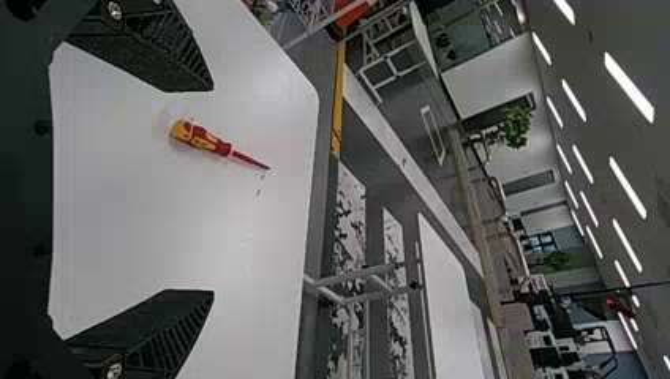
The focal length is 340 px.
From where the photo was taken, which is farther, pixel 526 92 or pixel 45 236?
pixel 526 92

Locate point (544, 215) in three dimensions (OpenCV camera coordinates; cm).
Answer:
(552.6, 74.8, 924.6)

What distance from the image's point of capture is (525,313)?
564.0 cm

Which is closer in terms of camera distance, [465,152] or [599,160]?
[599,160]

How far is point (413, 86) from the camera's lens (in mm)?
6190

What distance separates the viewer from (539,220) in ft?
30.54

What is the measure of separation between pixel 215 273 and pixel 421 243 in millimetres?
974

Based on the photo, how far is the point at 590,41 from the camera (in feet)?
17.20

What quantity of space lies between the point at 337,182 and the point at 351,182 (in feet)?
0.75

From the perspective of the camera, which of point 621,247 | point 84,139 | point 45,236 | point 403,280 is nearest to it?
point 45,236

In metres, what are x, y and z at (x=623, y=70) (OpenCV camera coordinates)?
(3.665, -1.528, 4.408)

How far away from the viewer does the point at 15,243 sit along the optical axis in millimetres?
79

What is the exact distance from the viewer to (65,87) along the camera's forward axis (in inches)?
14.96

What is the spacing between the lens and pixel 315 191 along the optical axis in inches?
87.32

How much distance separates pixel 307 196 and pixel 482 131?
879.6 cm

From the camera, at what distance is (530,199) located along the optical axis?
30.354ft

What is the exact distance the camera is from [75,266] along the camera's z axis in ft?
1.09

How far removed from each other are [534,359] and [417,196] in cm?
576.0

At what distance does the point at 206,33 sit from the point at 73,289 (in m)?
0.48

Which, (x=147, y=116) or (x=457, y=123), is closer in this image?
(x=147, y=116)

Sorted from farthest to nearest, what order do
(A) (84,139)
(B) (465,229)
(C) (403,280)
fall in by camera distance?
(B) (465,229) → (C) (403,280) → (A) (84,139)

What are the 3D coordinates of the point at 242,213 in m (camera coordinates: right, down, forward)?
(-0.157, 0.042, 0.550)

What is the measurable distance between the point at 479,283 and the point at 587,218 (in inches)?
206.30
